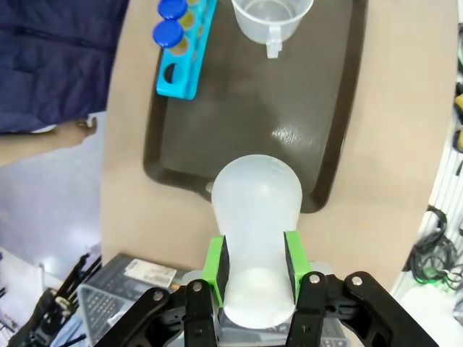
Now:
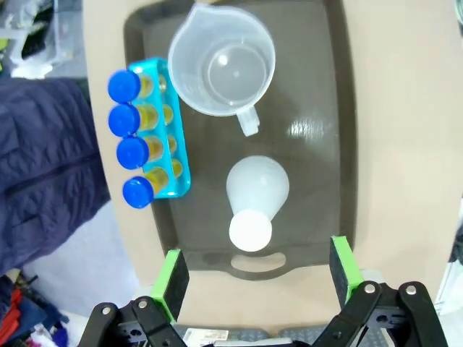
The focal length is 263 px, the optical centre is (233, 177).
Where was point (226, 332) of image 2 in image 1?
[174, 271]
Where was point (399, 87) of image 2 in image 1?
[396, 77]
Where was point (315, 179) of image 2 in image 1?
[307, 127]
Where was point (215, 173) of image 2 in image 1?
[220, 94]
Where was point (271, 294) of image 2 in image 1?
hidden
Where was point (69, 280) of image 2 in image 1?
[13, 216]
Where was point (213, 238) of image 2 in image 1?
[195, 158]
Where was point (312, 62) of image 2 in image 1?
[331, 30]
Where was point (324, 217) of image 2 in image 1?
[306, 166]
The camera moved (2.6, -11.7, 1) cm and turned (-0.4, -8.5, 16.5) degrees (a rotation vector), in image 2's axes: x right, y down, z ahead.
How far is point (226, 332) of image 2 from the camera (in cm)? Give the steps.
In image 1: (174, 271)
Lens distortion: too large to triangulate
Depth ≈ 44.7 cm
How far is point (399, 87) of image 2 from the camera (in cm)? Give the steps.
In image 1: (396, 77)
Lens distortion: too large to triangulate
Depth ≈ 29.6 cm
